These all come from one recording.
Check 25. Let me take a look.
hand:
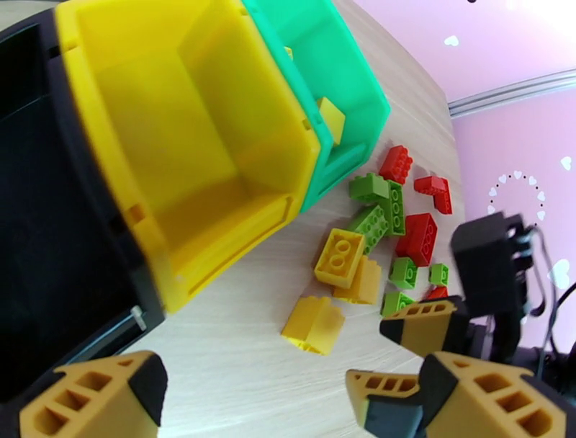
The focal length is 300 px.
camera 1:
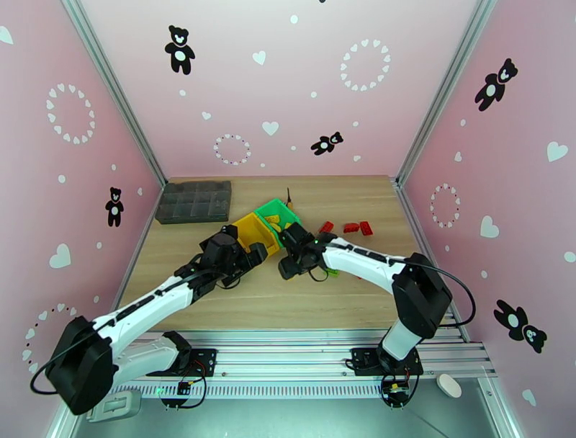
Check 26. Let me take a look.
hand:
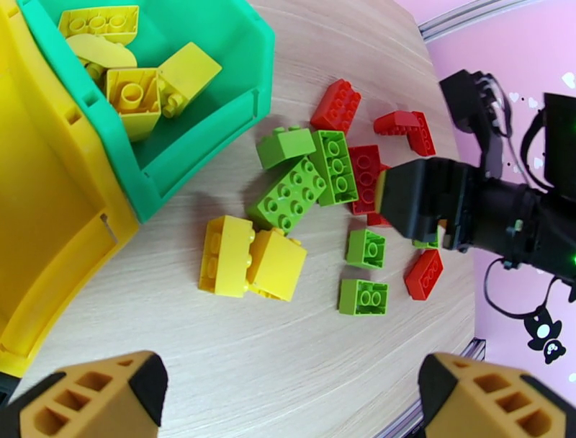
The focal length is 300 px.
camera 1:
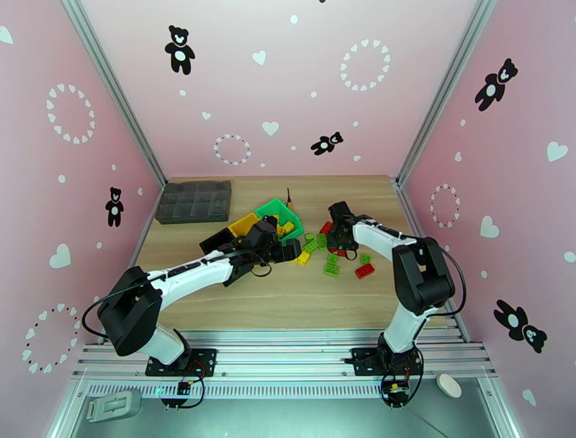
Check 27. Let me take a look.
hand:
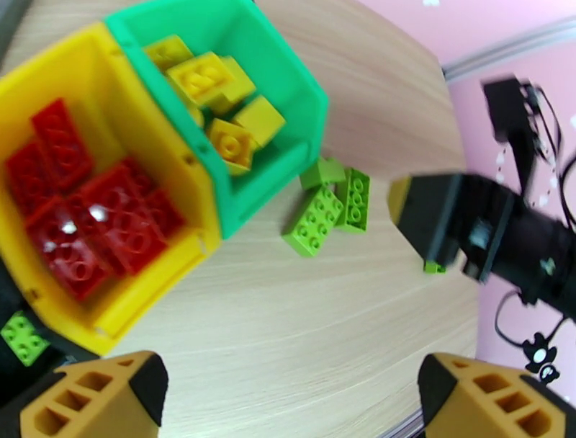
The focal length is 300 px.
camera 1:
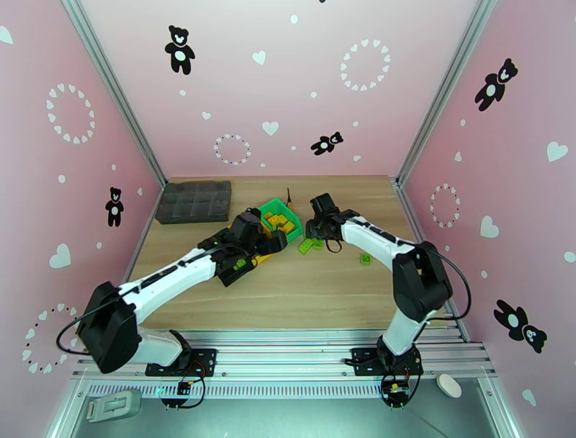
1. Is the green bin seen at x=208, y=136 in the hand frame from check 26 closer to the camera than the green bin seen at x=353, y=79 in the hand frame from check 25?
Yes.
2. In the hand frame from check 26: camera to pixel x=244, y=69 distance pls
0.180 m.
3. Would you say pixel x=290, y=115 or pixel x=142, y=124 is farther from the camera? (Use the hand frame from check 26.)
Pixel x=290, y=115.
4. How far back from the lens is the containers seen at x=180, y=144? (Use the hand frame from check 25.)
0.203 m.
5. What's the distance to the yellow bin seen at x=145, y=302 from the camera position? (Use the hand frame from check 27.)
0.174 m.
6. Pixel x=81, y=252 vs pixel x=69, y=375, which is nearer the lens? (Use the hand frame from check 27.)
Pixel x=69, y=375.
